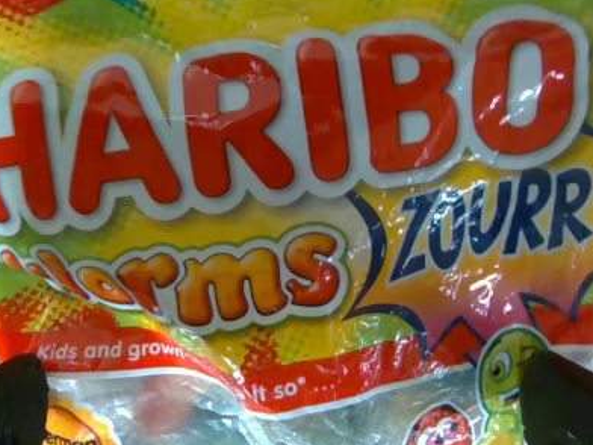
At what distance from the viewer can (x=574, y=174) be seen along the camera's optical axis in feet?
0.282

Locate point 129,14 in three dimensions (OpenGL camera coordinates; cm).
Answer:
(-2.7, 3.4, -7.9)

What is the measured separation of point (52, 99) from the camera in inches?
3.10

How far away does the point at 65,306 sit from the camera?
89 millimetres

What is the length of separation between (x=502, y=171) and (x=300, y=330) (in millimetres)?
44

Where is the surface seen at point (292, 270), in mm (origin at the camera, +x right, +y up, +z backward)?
(-1, -8, -83)

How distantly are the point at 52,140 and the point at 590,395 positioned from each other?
0.307ft

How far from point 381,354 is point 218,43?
0.060m

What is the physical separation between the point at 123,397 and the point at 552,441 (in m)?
0.078

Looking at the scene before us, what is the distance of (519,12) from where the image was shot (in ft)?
0.265

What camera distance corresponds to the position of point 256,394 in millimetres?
89

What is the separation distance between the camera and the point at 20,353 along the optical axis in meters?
0.093

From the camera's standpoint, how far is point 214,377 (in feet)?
0.293

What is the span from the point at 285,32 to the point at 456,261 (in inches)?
1.92

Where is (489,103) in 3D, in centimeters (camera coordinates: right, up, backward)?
(3.2, 2.0, -8.2)

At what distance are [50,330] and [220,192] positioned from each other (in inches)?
1.72

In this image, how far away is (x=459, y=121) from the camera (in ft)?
0.268

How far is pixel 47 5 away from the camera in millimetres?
79
